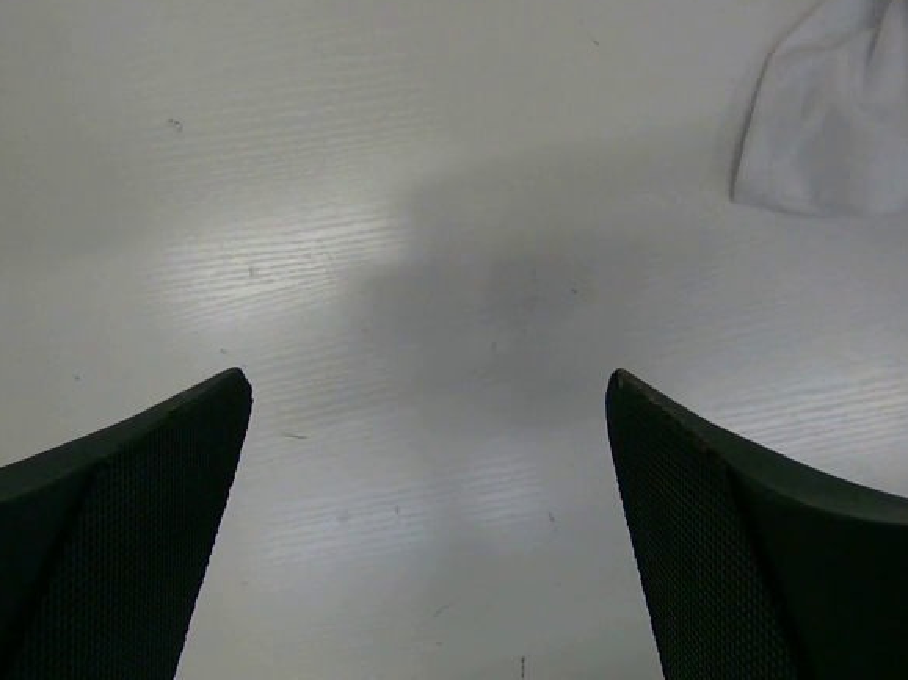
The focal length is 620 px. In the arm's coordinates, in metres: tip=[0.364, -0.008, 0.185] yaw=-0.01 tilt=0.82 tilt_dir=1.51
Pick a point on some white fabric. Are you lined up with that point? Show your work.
White fabric: at (847, 138)
Going straight down, the gripper lands at: (422, 319)
Offset right in the picture ≈ 0.215 m
Offset up in the picture ≈ 0.093 m
Picture right, in the arm's axes = (cos(yaw), sin(yaw)) = (cos(-0.01), sin(-0.01)) = (1.000, -0.010)
Picture up, in the arm's axes = (-sin(yaw), cos(yaw)) = (0.010, 1.000)
Move = offset right × picture right + offset up × picture up = 0.215 × (1.000, -0.010) + 0.093 × (0.010, 1.000) = (0.216, 0.091) m
Target = tip + move = (0.364, -0.008) + (0.216, 0.091) = (0.580, 0.083) m
Distance to move = √(0.216² + 0.091²) = 0.234 m
Lined up (within 0.02 m)? 0.234 ≥ 0.02, so no
